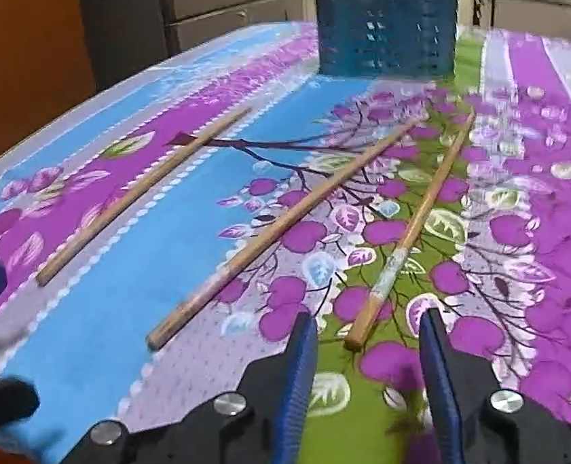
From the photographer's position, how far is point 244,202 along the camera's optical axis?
24.1 centimetres

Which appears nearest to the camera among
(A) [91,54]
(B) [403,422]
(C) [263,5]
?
(B) [403,422]

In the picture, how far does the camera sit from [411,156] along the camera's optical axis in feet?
0.853

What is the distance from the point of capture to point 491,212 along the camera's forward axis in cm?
20.1

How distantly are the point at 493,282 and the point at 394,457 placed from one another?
0.295ft

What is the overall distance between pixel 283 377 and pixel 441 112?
28.6 cm

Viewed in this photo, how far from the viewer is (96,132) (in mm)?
393

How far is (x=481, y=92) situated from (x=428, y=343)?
328mm

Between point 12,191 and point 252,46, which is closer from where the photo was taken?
point 12,191

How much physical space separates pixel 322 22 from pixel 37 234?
337 millimetres

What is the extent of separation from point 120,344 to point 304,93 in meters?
0.297

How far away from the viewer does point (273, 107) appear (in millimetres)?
365

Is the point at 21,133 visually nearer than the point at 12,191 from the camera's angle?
No

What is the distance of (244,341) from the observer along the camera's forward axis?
0.160 metres

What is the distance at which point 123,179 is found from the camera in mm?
292

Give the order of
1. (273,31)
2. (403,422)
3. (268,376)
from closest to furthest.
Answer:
1. (268,376)
2. (403,422)
3. (273,31)

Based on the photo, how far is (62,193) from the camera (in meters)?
0.295

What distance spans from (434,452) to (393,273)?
0.080m

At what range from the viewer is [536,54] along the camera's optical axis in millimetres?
470

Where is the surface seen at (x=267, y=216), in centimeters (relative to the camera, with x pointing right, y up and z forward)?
(-1.0, 0.8, 22.7)

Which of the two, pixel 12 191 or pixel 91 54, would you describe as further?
pixel 91 54

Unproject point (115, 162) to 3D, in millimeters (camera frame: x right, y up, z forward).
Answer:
(-143, 55, 322)

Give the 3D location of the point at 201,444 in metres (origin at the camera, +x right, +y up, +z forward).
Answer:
(-0.017, -0.039, 0.070)
